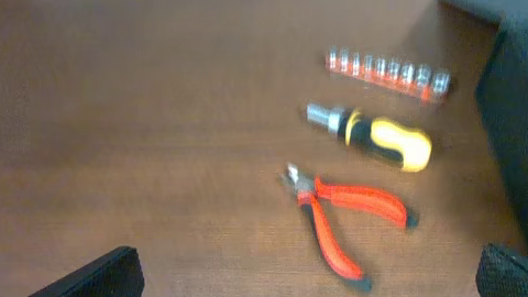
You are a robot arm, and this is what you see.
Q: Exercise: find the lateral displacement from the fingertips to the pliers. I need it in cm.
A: right: 4.3 cm
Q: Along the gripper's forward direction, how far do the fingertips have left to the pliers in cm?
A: 14.9 cm
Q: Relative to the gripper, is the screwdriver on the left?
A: no
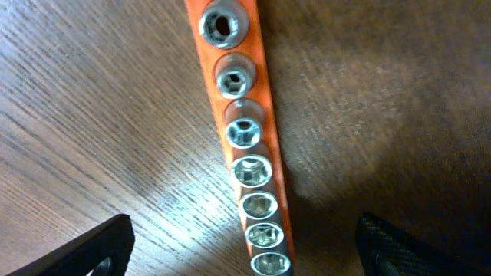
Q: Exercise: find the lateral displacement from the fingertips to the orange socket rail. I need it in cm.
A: right: 0.2 cm
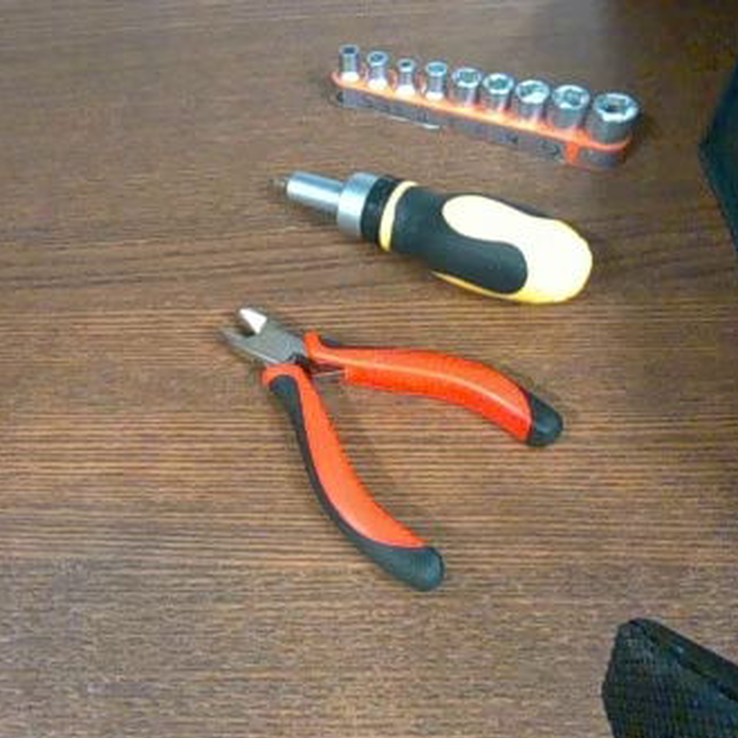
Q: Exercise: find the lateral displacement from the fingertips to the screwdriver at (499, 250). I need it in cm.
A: right: 7.2 cm
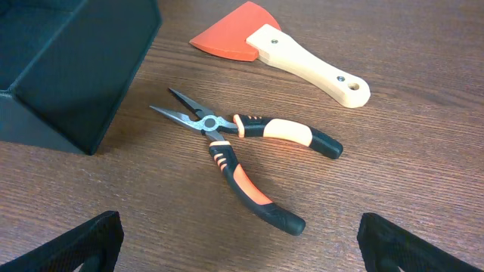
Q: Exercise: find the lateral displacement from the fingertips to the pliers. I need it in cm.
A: right: 0.8 cm
